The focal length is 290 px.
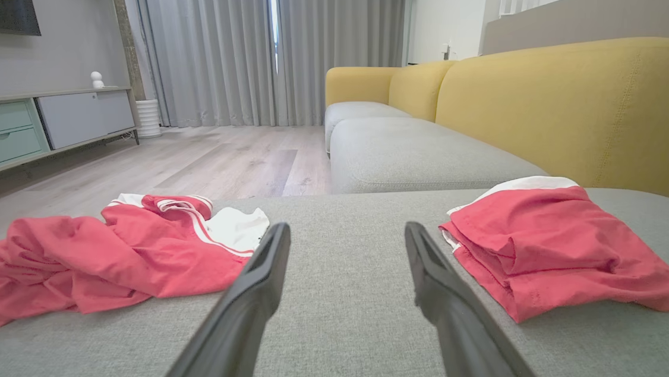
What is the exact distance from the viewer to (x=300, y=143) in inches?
107.21

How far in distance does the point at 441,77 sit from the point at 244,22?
266.1 centimetres

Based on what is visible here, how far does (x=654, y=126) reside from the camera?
2.008 ft

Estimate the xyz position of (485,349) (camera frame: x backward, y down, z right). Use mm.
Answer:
(-57, 34, 32)

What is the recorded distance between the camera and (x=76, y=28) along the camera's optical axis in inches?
96.20

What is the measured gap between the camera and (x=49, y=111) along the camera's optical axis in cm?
178.6

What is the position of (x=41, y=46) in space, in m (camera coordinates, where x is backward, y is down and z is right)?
(-2.109, -1.026, -2.113)

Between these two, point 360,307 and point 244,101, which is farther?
point 244,101

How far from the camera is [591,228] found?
24.6 cm

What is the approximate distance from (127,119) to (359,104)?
2.00 m

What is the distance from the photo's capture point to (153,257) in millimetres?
274

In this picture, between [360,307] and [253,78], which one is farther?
[253,78]

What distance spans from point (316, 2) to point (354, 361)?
3870 millimetres

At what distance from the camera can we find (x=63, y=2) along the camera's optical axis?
2.30m

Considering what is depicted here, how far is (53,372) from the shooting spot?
0.19 m

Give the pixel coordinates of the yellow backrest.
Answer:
(571, 100)

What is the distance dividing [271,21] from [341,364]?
386.5 cm

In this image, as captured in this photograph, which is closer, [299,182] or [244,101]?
[299,182]
